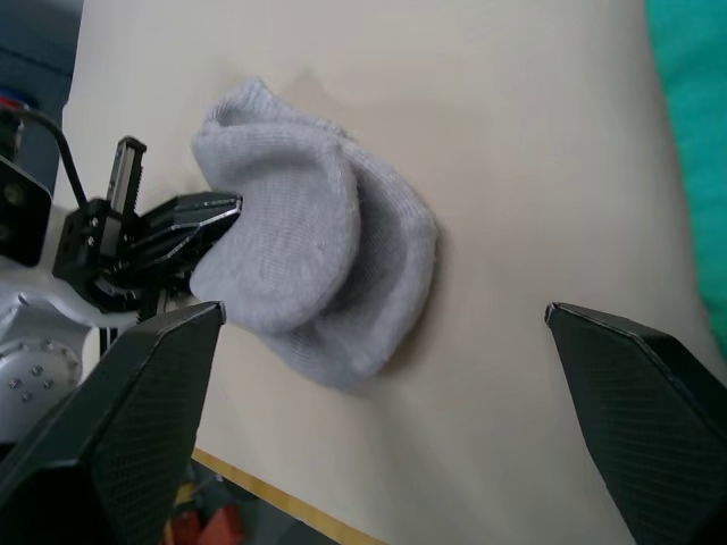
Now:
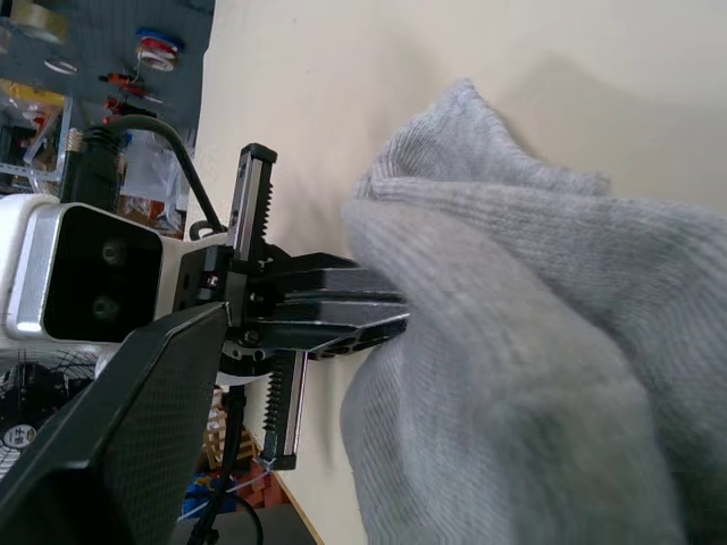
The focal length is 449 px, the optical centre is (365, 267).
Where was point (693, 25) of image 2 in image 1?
[356, 41]
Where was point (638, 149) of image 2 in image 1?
[339, 104]
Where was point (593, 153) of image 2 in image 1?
[322, 112]
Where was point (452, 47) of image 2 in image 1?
[256, 69]
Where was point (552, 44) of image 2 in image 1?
[303, 58]
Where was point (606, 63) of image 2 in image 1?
[326, 64]
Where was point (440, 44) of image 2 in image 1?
[249, 69]
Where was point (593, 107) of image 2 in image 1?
[322, 88]
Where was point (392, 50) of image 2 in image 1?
[221, 78]
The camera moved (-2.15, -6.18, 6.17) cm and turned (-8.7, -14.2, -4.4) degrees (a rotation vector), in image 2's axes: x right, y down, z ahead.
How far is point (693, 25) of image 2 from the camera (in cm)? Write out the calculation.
Match in image 1: (356, 41)
Lens distortion: small
Without the rotation = (356, 41) rotated by (8.7, 14.2, 4.4) degrees = (497, -58)
Disparity in x = 497 − 693 = -196 px
Pixels from centre = 497 − 365 = 132 px
Depth = (focal length × move right − pixels from centre × move ahead) ÷ disparity = (449 × (-2.15) − 132 × 6.17) ÷ (-196) = (-965.35 − 814.44) ÷ (-196) = -1779.79 ÷ (-196) = 9.1 cm
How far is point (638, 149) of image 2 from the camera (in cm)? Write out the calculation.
Match in image 1: (339, 104)
Lens distortion: small
Without the rotation = (339, 104) rotated by (8.7, 14.2, 4.4) degrees = (470, 20)
Disparity in x = 470 − 638 = -168 px
Pixels from centre = 470 − 365 = 105 px
Depth = (focal length × move right − pixels from centre × move ahead) ÷ disparity = (449 × (-2.15) − 105 × 6.17) ÷ (-168) = (-965.35 − 647.85) ÷ (-168) = -1613.2 ÷ (-168) = 9.6 cm
